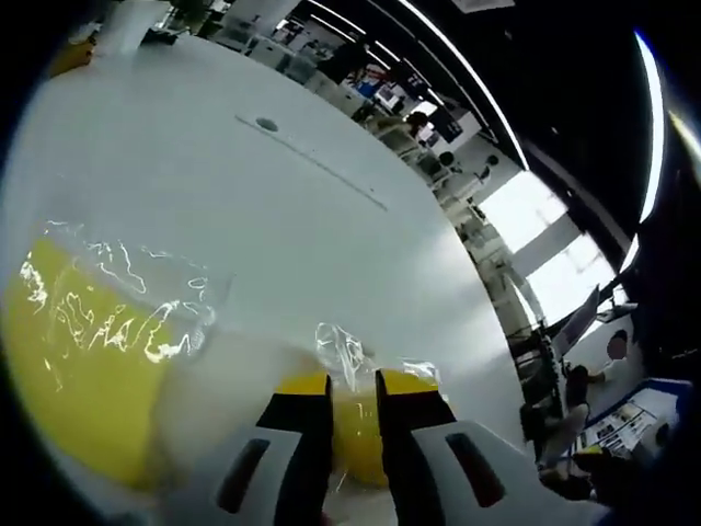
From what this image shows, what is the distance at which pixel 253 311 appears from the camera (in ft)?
0.439

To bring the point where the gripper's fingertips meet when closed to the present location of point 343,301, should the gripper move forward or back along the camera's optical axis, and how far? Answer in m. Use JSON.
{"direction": "forward", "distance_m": 0.071}

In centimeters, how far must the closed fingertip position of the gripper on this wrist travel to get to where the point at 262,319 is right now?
5.9

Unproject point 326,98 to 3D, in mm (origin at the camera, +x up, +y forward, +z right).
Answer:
(1882, 2149, -324)

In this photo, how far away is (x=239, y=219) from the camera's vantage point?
165 mm

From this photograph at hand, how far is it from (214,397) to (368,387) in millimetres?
105

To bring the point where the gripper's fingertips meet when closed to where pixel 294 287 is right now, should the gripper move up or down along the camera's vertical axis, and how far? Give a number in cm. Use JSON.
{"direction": "up", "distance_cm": 3.2}

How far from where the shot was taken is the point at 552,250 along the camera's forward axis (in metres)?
3.335

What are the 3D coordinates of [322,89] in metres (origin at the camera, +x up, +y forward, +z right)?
(1.934, 2.037, -0.365)

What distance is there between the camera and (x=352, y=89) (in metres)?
2.325

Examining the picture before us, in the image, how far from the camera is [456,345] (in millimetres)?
294

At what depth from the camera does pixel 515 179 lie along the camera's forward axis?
14.402ft

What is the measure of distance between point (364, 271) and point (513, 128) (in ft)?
17.714

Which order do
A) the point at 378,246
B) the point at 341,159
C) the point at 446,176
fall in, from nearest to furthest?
the point at 378,246 → the point at 341,159 → the point at 446,176

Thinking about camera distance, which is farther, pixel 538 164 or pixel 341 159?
pixel 538 164

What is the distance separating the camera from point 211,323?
0.110 metres

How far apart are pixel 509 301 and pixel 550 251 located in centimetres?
302.0

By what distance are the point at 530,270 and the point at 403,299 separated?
4751mm

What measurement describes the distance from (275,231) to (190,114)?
0.662 ft

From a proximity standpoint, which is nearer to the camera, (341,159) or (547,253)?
(341,159)

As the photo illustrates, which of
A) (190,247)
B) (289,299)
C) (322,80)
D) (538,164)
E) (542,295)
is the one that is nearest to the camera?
(190,247)

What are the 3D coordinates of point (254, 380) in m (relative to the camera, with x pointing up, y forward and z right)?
(-0.065, 0.108, -0.056)

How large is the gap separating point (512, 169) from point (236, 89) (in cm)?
626.1

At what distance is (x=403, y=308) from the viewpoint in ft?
0.835

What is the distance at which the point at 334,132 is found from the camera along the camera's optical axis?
0.498 meters

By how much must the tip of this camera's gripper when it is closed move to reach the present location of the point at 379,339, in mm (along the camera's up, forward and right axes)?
(-17, 74, 24)

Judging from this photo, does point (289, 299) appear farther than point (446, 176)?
No
